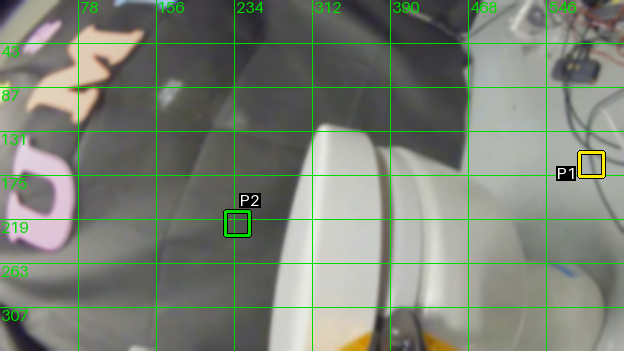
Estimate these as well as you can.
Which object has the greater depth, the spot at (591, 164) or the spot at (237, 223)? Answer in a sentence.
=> Seen from the camera, of the spot at (591, 164) and the spot at (237, 223) the further one is the spot at (237, 223).
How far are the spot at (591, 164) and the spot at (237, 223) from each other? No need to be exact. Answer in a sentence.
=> The straight-line distance between the spot at (591, 164) and the spot at (237, 223) is 73 centimetres.
